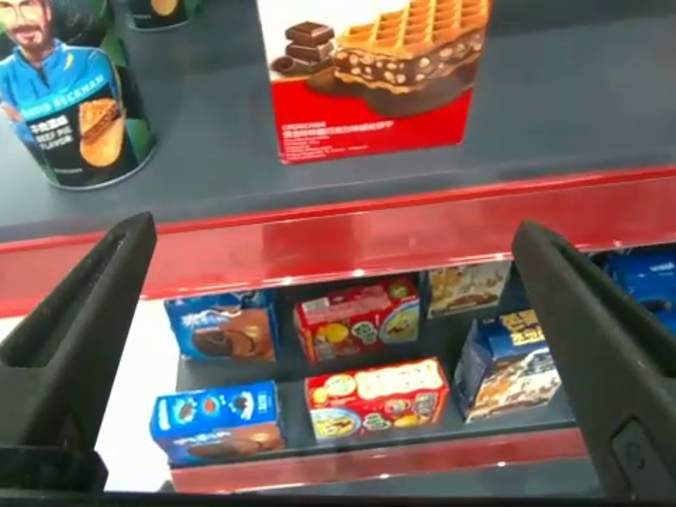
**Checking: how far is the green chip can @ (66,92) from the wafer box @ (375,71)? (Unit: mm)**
I'd say 138 mm.

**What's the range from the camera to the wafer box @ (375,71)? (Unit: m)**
0.204 m, roughly.

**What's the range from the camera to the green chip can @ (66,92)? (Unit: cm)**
Approximately 19.6 cm.

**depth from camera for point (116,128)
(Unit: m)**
The depth is 0.219 m.

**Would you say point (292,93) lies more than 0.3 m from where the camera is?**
Nope.

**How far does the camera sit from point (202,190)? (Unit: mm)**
227 mm.

